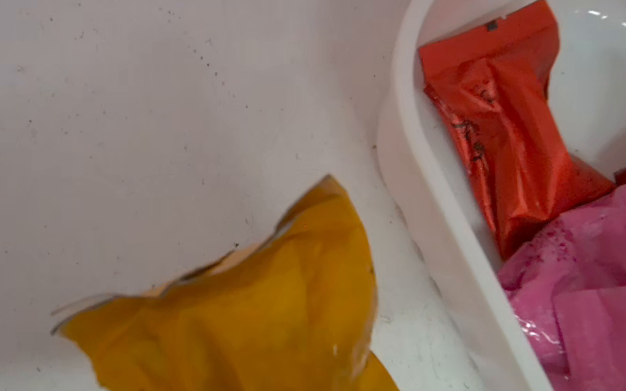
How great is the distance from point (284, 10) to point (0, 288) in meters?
0.16

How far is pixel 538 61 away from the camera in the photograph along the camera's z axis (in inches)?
7.23

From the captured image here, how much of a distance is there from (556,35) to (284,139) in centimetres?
11.2

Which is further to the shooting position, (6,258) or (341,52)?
(341,52)

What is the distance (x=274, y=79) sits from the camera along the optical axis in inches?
8.05

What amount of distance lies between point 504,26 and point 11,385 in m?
0.23

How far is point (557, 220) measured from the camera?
0.18 m

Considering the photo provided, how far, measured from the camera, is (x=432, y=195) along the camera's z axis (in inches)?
5.51

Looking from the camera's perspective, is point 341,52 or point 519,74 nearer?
point 519,74

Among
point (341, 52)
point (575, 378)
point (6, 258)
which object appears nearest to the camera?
point (575, 378)

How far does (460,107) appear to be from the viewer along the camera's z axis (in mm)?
187

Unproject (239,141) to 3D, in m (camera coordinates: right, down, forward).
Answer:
(-0.032, -0.021, 0.197)

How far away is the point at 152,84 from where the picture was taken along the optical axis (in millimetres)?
197

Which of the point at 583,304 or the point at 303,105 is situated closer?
the point at 583,304

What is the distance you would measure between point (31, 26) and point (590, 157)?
25.0cm

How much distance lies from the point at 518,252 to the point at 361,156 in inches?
2.80

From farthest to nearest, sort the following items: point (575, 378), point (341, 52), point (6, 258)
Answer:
point (341, 52), point (6, 258), point (575, 378)

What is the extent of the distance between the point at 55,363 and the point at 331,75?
6.17 inches

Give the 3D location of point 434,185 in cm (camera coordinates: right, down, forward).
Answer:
(3.5, -0.3, 13.8)

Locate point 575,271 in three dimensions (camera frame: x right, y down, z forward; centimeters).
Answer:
(9.3, 2.6, 17.3)

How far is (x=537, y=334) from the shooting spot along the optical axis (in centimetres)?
16.2

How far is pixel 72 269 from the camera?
0.585ft

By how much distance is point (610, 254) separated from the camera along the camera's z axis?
17.6cm
